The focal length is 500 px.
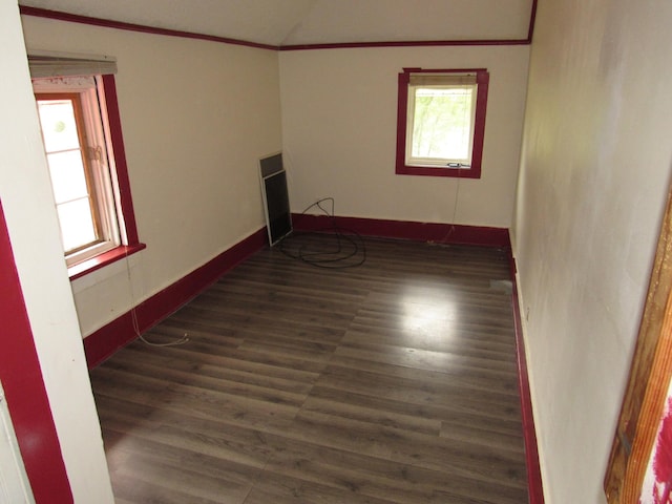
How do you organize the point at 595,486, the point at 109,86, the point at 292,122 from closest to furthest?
1. the point at 595,486
2. the point at 109,86
3. the point at 292,122

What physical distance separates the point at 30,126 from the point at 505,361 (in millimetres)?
2921

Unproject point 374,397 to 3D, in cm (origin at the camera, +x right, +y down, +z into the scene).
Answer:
(22, 83, 284)

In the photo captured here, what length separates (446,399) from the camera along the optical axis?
9.24 feet

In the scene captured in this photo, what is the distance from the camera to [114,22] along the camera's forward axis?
123 inches

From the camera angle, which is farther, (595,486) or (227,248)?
(227,248)

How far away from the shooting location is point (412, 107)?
5223 millimetres

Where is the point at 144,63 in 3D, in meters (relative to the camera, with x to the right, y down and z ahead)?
(-1.33, -1.31, 3.45)

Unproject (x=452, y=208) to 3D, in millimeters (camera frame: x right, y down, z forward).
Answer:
(1267, -476, 5418)

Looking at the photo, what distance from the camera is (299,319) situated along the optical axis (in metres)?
3.77

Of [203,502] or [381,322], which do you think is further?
[381,322]

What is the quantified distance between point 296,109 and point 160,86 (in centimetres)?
217

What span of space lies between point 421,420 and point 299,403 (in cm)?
68

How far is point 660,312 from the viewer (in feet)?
2.96

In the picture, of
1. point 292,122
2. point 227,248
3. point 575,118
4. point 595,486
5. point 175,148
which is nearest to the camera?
point 595,486

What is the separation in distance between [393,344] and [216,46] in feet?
9.57

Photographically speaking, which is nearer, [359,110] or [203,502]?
[203,502]

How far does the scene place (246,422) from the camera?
8.70 feet

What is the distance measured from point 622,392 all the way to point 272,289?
339cm

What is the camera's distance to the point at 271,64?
17.4 feet

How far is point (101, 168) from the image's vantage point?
3275mm

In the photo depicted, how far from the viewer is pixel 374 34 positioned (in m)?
5.00

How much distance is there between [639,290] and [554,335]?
3.59ft
